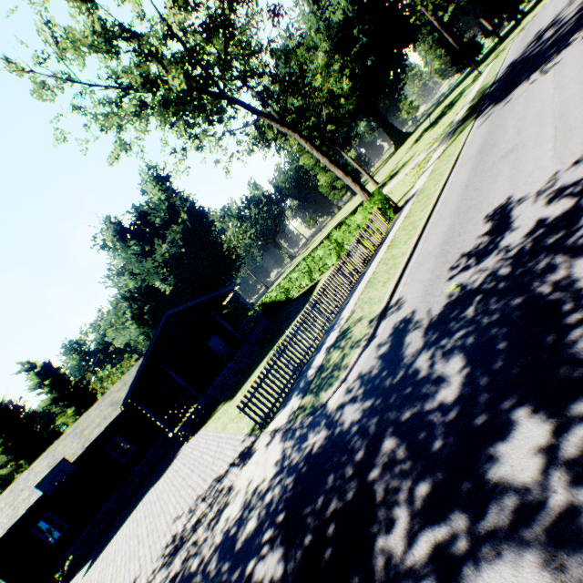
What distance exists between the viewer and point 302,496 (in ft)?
18.4

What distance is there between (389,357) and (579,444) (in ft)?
12.9

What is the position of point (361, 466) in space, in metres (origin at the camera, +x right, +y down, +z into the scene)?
(1.19, 3.00, 4.98)

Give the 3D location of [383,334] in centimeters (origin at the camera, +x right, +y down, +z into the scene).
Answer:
(249, 118, 792)

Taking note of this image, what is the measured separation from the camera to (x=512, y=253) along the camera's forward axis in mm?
5945

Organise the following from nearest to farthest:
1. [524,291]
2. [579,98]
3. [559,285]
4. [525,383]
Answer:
[525,383] < [559,285] < [524,291] < [579,98]

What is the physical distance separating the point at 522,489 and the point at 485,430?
800mm

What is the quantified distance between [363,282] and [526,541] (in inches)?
406

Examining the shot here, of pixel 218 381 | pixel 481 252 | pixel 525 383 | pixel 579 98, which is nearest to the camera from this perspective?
pixel 525 383

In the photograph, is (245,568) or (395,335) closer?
(245,568)

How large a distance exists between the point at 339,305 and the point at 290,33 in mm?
74449

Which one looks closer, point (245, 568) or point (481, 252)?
point (245, 568)

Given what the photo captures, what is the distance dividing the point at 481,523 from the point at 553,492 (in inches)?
30.4

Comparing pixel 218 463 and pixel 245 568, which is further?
pixel 218 463

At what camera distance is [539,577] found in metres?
2.46

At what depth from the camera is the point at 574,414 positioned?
3.09 metres

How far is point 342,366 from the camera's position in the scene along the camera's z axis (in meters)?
8.17

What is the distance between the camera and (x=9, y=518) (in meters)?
16.8

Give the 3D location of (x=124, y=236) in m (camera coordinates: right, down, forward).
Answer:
(-20.54, -6.77, 35.81)

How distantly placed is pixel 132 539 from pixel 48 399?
50519 millimetres

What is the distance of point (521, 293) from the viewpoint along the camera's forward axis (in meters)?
4.95

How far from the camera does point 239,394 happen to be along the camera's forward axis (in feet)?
53.8

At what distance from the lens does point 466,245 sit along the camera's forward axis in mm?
7766
